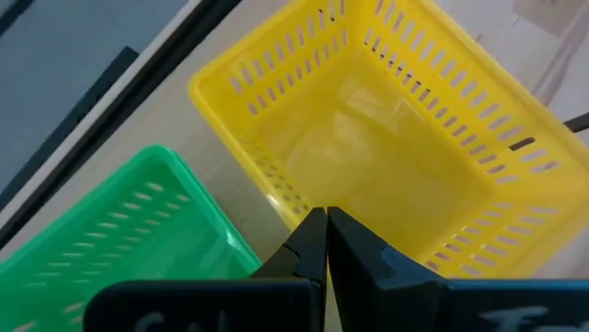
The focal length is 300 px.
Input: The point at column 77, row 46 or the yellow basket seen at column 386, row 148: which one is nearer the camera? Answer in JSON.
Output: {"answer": "yellow basket seen at column 386, row 148"}
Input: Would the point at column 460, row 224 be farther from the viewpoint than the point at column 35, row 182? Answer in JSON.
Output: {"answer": false}
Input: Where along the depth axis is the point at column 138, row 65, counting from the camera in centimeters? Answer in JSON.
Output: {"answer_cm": 22.9}
